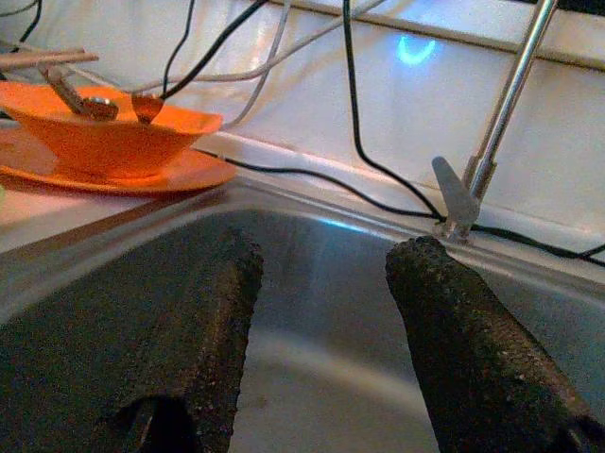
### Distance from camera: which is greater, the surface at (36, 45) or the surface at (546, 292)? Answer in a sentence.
Looking at the surface at (36, 45) and the surface at (546, 292), the one further back is the surface at (36, 45).

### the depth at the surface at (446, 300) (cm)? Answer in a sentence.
The image puts the surface at (446, 300) at a depth of 7.4 cm.

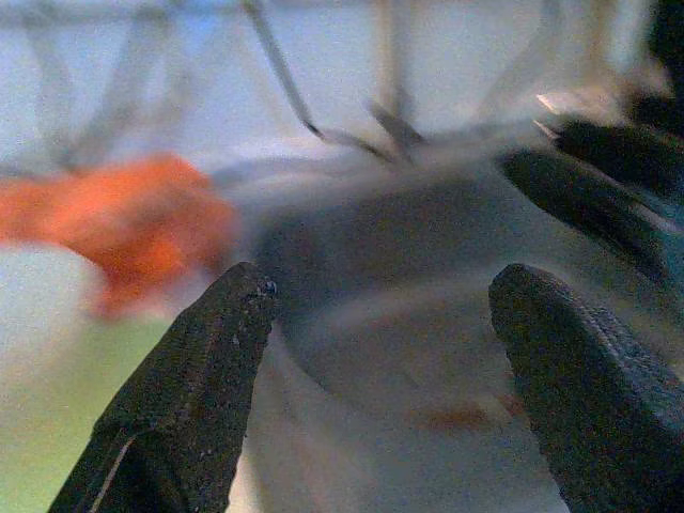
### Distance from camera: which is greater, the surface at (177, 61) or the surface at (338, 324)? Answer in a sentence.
Looking at the surface at (177, 61) and the surface at (338, 324), the one further back is the surface at (338, 324).

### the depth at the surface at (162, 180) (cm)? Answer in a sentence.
The image puts the surface at (162, 180) at a depth of 40.7 cm.

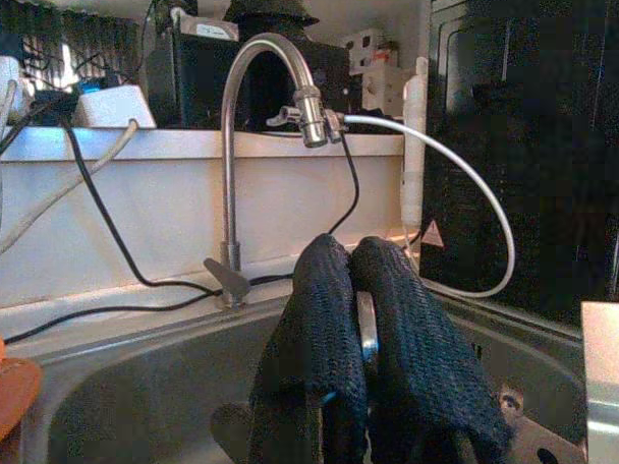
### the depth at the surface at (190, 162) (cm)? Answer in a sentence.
The image puts the surface at (190, 162) at a depth of 55.6 cm.

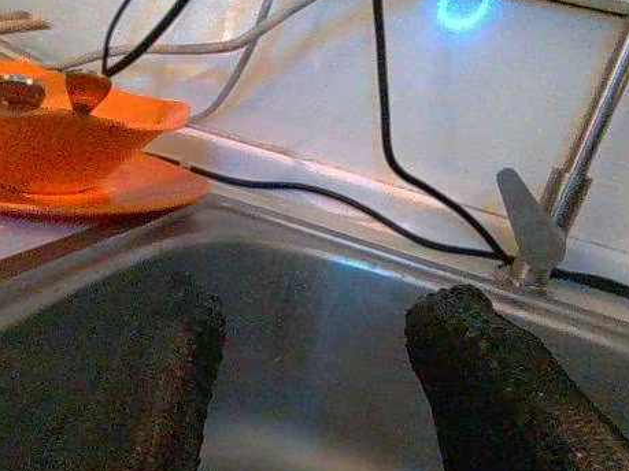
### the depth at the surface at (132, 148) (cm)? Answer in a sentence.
The image puts the surface at (132, 148) at a depth of 32.5 cm.

